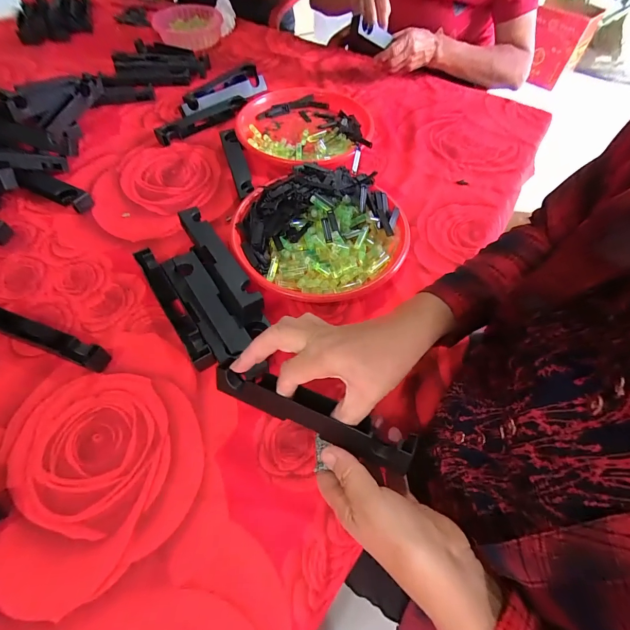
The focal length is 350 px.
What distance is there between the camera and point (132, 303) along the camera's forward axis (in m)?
0.471

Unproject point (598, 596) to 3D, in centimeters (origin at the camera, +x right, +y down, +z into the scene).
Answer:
(12.7, 12.6, 15.7)

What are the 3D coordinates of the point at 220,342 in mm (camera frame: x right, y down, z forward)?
(-113, 33, 416)

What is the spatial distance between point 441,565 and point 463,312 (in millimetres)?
193

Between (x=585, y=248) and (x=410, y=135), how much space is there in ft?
2.037

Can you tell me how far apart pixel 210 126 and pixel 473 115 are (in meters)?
0.561

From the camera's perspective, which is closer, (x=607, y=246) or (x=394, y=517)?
(x=607, y=246)

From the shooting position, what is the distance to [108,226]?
1.783ft

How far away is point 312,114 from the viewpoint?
736 millimetres

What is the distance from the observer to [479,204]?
59.5 centimetres

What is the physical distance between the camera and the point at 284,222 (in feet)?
1.663

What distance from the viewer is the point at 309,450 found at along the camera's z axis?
372mm

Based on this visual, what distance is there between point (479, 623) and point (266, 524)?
0.638 ft

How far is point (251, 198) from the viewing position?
0.544 metres

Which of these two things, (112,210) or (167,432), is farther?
(112,210)

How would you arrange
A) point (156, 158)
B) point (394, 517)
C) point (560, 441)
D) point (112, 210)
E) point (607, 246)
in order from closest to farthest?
1. point (607, 246)
2. point (560, 441)
3. point (394, 517)
4. point (112, 210)
5. point (156, 158)

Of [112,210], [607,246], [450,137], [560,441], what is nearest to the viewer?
[607,246]

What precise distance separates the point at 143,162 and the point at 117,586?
0.613m

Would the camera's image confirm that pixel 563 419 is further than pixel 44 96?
No

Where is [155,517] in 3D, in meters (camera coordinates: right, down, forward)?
(-0.155, 0.197, 0.341)

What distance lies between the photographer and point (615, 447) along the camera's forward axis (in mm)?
180

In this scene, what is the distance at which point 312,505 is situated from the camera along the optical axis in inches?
13.63

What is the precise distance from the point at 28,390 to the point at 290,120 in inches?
25.17
